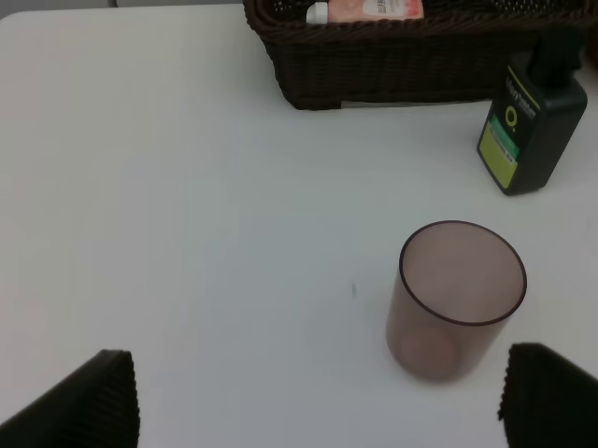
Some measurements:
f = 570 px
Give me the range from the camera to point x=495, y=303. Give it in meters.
About 0.338 metres
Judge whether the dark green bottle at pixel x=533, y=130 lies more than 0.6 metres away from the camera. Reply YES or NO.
NO
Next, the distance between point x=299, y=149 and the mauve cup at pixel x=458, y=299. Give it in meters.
About 0.205 metres
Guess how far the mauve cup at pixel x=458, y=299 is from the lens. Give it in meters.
About 0.369 metres
